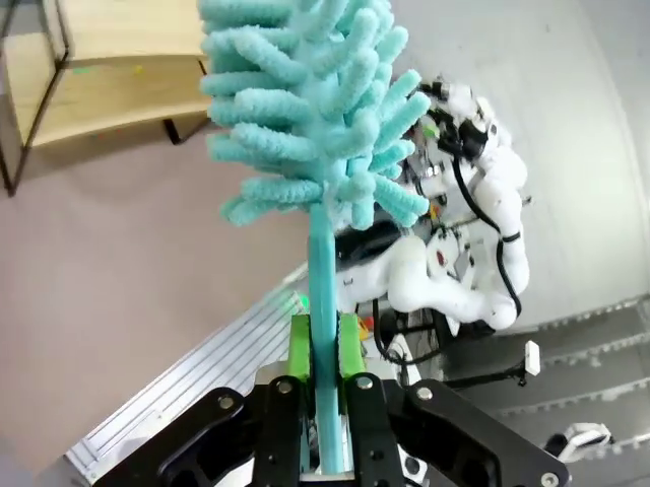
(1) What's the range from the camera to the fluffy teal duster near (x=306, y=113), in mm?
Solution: 119
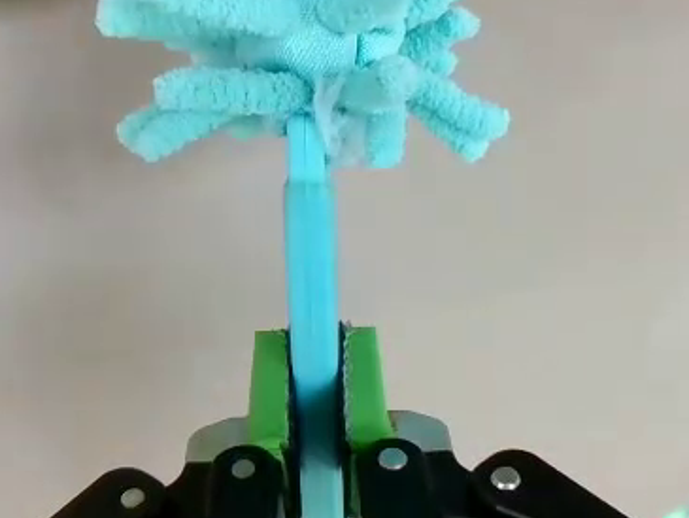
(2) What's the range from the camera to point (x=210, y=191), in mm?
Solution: 322
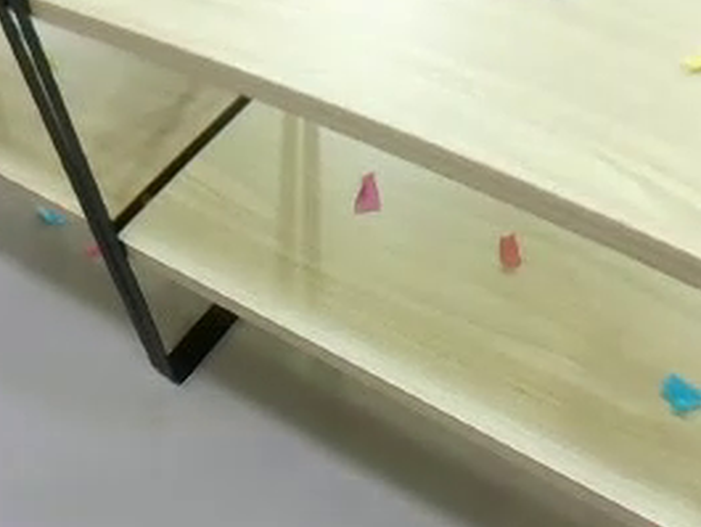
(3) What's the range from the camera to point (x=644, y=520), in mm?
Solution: 430
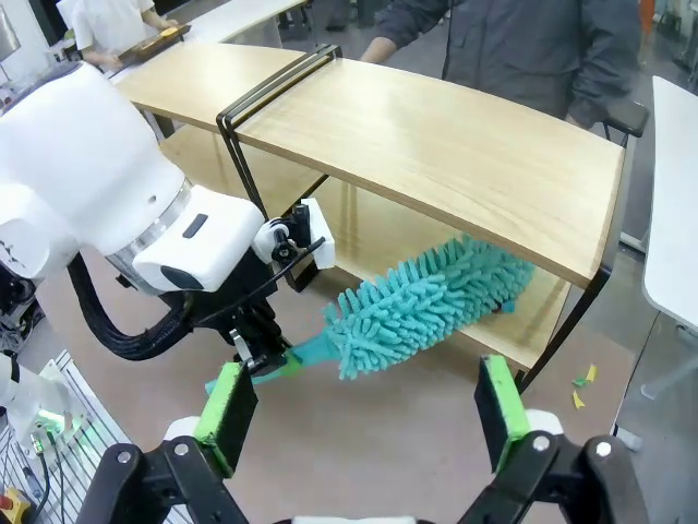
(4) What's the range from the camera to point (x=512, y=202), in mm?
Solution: 317
